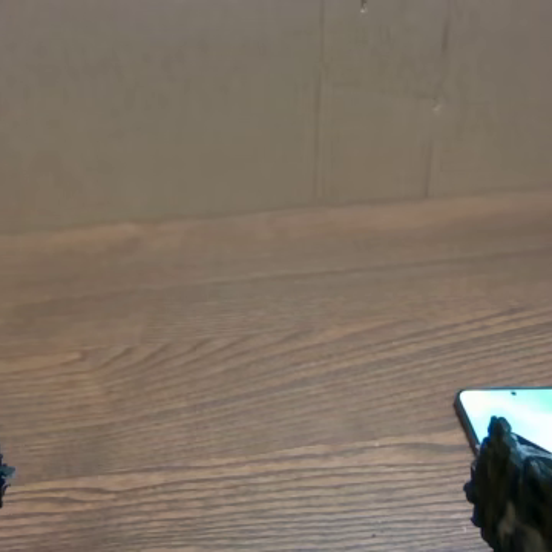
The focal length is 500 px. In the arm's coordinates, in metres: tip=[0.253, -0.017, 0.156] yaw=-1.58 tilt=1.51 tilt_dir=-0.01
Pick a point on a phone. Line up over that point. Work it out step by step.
Phone: at (543, 411)
Spot straight below the gripper: below the image
Error right in the image ≈ 0.183 m
Error up in the image ≈ 0.161 m
Image right, in the arm's axes = (cos(yaw), sin(yaw)) = (cos(-1.58), sin(-1.58)) = (-0.009, -1.000)
Image up, in the arm's axes = (-sin(yaw), cos(yaw)) = (1.000, -0.009)
Move = error right × image right + error up × image up = 0.183 × (-0.009, -1.000) + 0.161 × (1.000, -0.009) = (0.159, -0.184) m
Target = tip + move = (0.253, -0.017) + (0.159, -0.184) = (0.412, -0.201) m
Distance to move = √(0.159² + (-0.184)²) = 0.243 m
Lined up to begin with (within 0.02 m)? 0.243 ≥ 0.02, so no
